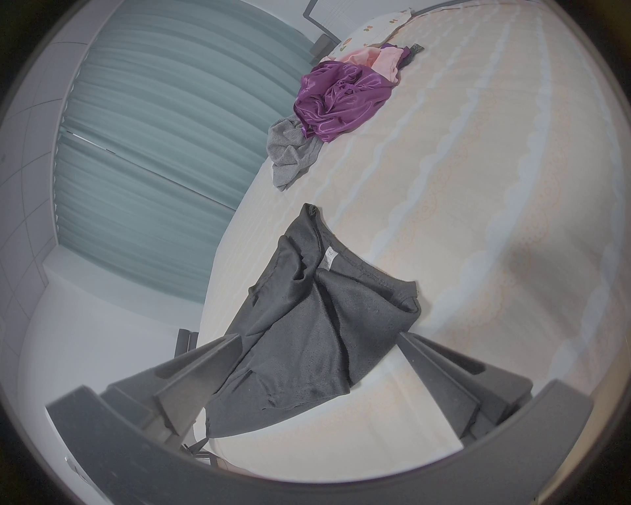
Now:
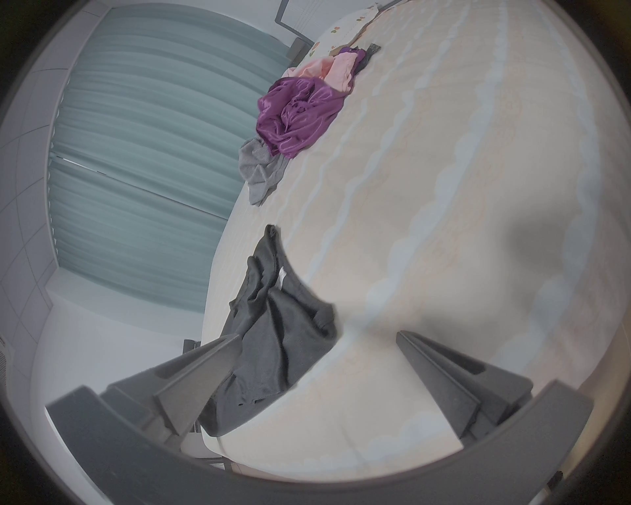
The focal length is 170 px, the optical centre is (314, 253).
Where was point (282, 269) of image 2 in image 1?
[330, 249]
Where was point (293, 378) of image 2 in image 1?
[357, 375]
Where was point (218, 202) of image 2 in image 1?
[227, 191]
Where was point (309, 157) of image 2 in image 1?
[355, 139]
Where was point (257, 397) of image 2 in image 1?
[300, 401]
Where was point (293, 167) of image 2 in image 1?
[331, 150]
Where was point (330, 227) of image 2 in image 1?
[400, 202]
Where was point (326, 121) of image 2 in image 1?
[375, 106]
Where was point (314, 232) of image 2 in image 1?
[375, 208]
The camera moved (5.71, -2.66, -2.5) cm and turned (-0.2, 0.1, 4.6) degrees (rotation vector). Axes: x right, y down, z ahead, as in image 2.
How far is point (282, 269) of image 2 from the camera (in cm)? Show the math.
Match in image 1: (330, 249)
Lens distortion: small
Without the rotation = (330, 249) rotated by (0.2, -0.1, -4.6) degrees = (329, 247)
Parallax in x = 329 - 282 = 47 px
Pixels from centre = 329 - 314 = 15 px
Depth = (focal length · move right - pixels from centre · move ahead) / parallax = (170 · 5.71 - 15 · (-2.5)) / 47 = (970.7 - (-37.5)) / 47 = 1008.2 / 47 = 21.5 cm
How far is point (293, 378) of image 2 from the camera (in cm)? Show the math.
Match in image 1: (357, 375)
Lens distortion: too large to triangulate
Depth by eye ≈ 13.3 cm
